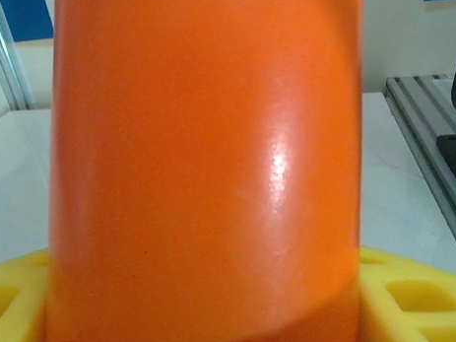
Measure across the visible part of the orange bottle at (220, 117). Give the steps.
True span: about 4.9 cm
Opposite edges: (54, 117), (359, 117)
Span in the image = 359 - 54 = 305 px
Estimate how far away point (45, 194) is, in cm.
49.7
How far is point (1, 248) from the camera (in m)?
0.414
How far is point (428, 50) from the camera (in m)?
0.627
